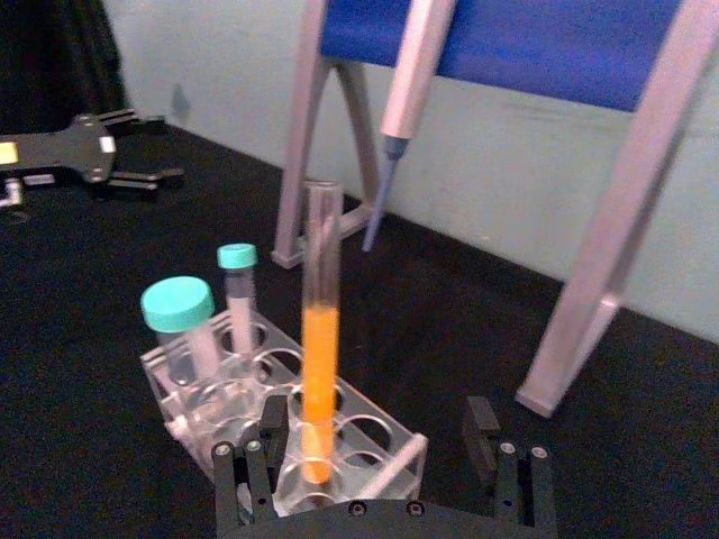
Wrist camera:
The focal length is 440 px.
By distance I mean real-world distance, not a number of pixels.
[request] Pixel (x=649, y=472) from pixel (x=681, y=124), distance? Reply in plain English.
[reply] The direct distance between pixel (x=649, y=472) and pixel (x=681, y=124) works out to 8.6 inches.
[request] Pixel (x=217, y=363) from pixel (x=114, y=446), distance? Reply in plain English.
[reply] The direct distance between pixel (x=217, y=363) and pixel (x=114, y=446) works out to 4.0 inches.
[request] Pixel (x=125, y=235) from pixel (x=640, y=256), distance? Reply in plain English.
[reply] The direct distance between pixel (x=125, y=235) and pixel (x=640, y=256) works out to 21.4 inches.
[request] quick check: pixel (x=125, y=235) or pixel (x=640, y=256) closer to cam? Reply in plain English.
[reply] Of pixel (x=640, y=256) and pixel (x=125, y=235), the one nearer the lens is pixel (x=640, y=256).
